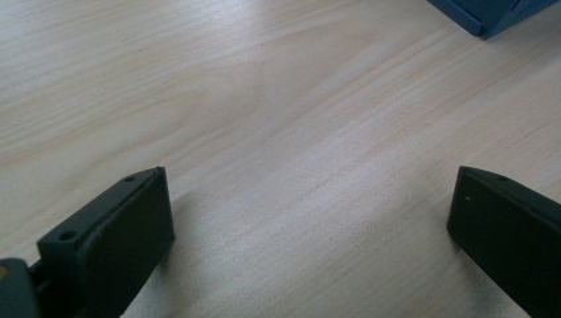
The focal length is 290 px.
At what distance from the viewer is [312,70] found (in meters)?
0.13

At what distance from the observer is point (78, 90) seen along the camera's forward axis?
128 mm

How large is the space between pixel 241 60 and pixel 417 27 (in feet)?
0.30

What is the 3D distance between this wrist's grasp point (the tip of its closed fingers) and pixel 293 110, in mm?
31

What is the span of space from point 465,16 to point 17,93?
213 mm

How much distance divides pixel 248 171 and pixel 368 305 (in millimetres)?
61

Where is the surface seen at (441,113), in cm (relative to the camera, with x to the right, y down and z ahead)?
(6.9, -2.0, 12.3)

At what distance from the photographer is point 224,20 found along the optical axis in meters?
0.15

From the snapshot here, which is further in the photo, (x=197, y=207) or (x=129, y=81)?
(x=129, y=81)

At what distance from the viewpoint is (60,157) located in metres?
0.11

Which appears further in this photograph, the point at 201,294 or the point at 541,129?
the point at 541,129

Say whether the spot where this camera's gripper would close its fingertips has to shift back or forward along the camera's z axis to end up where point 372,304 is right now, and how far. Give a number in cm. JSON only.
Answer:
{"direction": "back", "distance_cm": 2.3}

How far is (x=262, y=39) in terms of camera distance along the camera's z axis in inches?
5.65

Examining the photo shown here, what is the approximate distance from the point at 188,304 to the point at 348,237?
0.06 m

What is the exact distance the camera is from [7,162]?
0.11 meters

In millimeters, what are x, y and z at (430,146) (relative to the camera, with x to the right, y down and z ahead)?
(61, -5, 116)

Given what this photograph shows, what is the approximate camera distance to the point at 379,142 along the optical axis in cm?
11.7

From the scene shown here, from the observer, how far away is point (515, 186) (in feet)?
0.23

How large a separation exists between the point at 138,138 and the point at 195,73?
4.0 centimetres

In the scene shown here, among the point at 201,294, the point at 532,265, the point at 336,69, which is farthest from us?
the point at 336,69

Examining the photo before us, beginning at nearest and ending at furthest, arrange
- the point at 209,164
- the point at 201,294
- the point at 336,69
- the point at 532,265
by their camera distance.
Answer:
the point at 532,265 < the point at 201,294 < the point at 209,164 < the point at 336,69

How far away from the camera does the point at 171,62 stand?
136 mm

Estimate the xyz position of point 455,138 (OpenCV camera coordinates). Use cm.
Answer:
(7.2, -0.9, 11.8)

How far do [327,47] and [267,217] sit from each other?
9.0 centimetres

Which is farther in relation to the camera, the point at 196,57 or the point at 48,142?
the point at 196,57

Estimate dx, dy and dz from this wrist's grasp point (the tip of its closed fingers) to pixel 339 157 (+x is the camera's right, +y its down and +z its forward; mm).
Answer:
(14, -8, 0)

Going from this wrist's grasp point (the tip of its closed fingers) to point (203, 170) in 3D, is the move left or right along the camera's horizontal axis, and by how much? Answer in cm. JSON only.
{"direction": "left", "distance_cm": 4.0}
